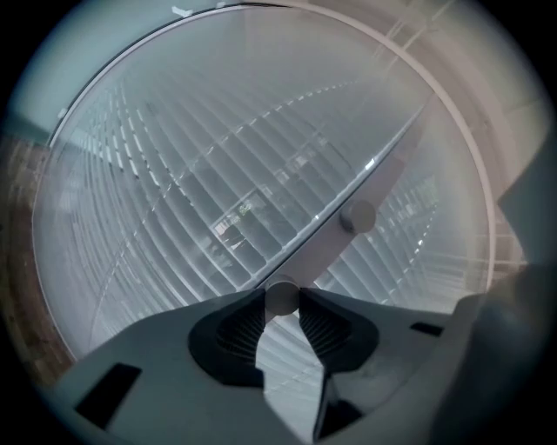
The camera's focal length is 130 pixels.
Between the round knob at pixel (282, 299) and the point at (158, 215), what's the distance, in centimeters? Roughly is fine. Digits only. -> 17
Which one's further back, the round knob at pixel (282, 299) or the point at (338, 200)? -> point at (338, 200)
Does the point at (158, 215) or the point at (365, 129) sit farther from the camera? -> point at (365, 129)
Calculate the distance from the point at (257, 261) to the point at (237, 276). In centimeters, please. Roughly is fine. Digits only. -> 3
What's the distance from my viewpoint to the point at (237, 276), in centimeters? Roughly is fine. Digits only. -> 14
